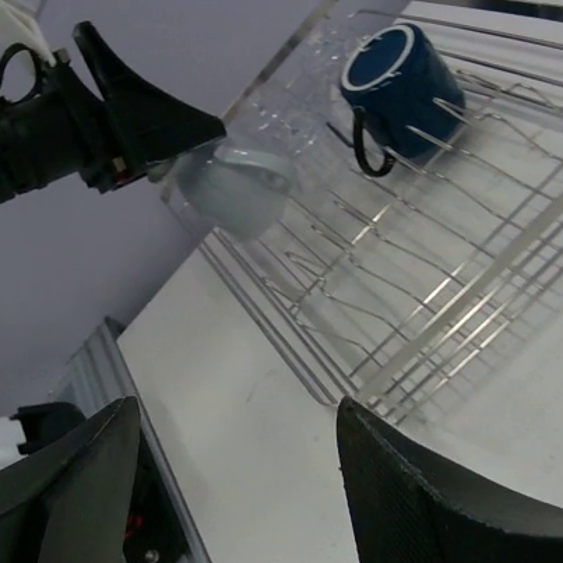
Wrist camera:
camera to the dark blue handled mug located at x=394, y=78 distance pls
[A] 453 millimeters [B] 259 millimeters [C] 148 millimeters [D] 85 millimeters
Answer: [A] 453 millimeters
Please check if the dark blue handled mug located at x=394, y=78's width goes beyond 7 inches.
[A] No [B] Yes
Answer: [A] No
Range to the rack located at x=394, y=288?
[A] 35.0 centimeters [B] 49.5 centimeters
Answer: [B] 49.5 centimeters
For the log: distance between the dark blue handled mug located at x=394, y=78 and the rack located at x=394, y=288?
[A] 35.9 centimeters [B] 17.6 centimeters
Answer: [B] 17.6 centimeters
